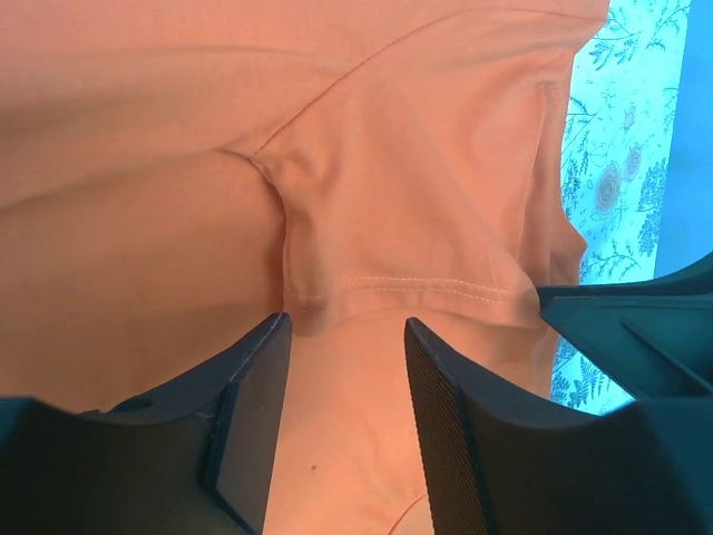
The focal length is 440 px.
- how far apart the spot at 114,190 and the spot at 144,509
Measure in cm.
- 10.1 cm
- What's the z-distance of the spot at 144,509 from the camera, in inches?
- 2.1 in
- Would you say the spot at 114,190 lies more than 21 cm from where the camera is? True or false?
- false
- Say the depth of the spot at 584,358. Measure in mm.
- 368 mm
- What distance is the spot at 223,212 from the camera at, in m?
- 0.149 m
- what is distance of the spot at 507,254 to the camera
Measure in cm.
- 22.3 cm
